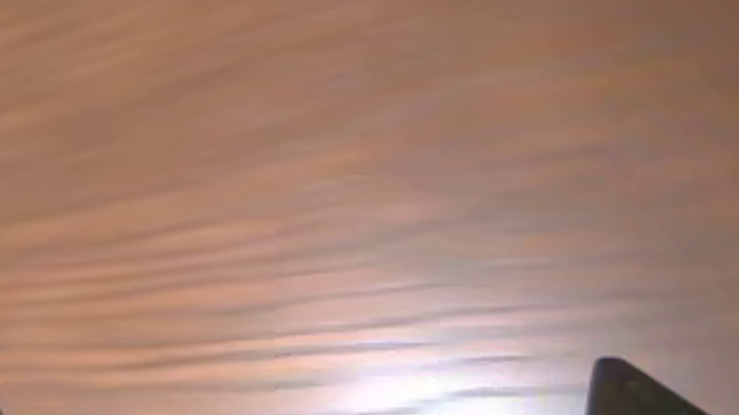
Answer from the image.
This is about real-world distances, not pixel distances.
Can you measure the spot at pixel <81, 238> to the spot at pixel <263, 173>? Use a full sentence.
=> The vector from the spot at pixel <81, 238> to the spot at pixel <263, 173> has a length of 6.2 centimetres.
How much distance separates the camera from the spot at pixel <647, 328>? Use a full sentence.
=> From the lens, the spot at pixel <647, 328> is about 19.4 centimetres away.
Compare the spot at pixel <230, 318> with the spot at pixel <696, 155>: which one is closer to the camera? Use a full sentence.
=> Between the spot at pixel <696, 155> and the spot at pixel <230, 318>, the nearer to the camera turns out to be the spot at pixel <696, 155>.
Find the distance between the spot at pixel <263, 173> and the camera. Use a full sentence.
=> The camera is separated from the spot at pixel <263, 173> by 21.4 centimetres.
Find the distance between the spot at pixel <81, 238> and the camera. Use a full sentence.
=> The spot at pixel <81, 238> sits 23.5 centimetres from the camera.
